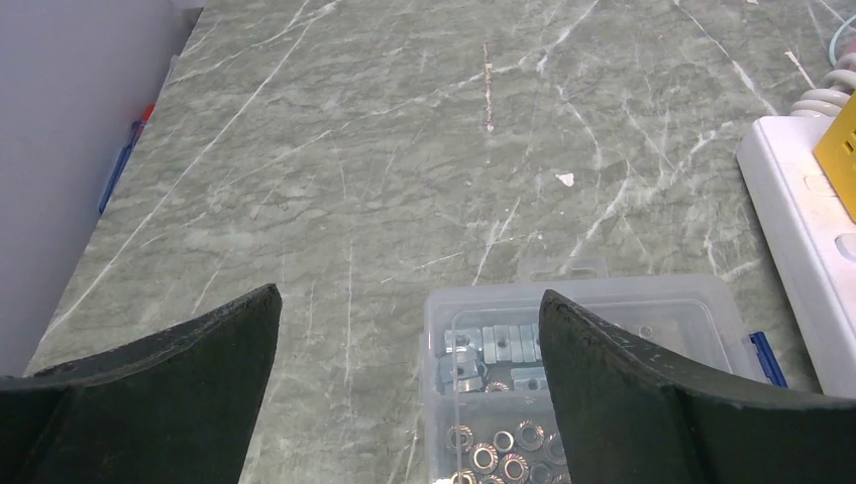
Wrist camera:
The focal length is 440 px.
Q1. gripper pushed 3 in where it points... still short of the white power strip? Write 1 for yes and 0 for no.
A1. 0

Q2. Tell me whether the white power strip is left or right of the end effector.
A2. Right

